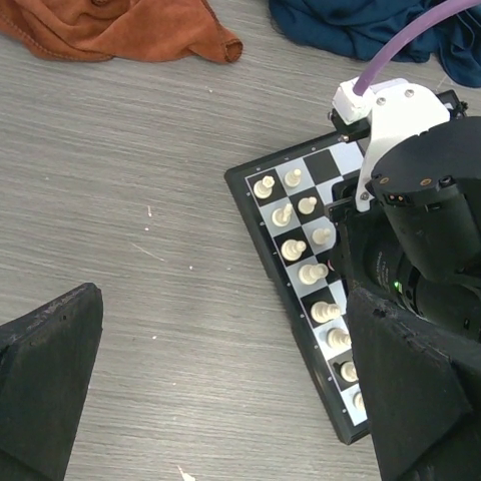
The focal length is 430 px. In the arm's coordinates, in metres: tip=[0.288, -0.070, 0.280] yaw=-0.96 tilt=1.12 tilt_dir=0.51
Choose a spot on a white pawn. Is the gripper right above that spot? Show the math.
White pawn: at (264, 184)
Spot straight below the gripper: (173, 327)
Error right in the picture ≈ 0.081 m
Error up in the picture ≈ 0.135 m
Picture right, in the arm's axes = (cos(yaw), sin(yaw)) = (cos(-0.96), sin(-0.96)) = (0.574, -0.819)
Picture up, in the arm's axes = (-sin(yaw), cos(yaw)) = (0.819, 0.574)
Move = error right · picture right + error up · picture up = 0.081 · (0.574, -0.819) + 0.135 · (0.819, 0.574) = (0.157, 0.011) m
Target = tip + move = (0.288, -0.070) + (0.157, 0.011) = (0.445, -0.059) m
Distance to move = √(0.157² + 0.011²) = 0.157 m
Lined up (within 0.02 m)? 0.157 ≥ 0.02, so no
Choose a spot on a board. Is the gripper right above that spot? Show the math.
Board: at (326, 157)
Spot straight below the gripper: (173, 327)
Error right in the picture ≈ 0.148 m
Error up in the picture ≈ 0.170 m
Picture right, in the arm's axes = (cos(yaw), sin(yaw)) = (cos(-0.96), sin(-0.96)) = (0.574, -0.819)
Picture up, in the arm's axes = (-sin(yaw), cos(yaw)) = (0.819, 0.574)
Move = error right · picture right + error up · picture up = 0.148 · (0.574, -0.819) + 0.170 · (0.819, 0.574) = (0.224, -0.024) m
Target = tip + move = (0.288, -0.070) + (0.224, -0.024) = (0.512, -0.094) m
Distance to move = √(0.224² + (-0.024)²) = 0.225 m
Lined up (within 0.02 m)? 0.225 ≥ 0.02, so no
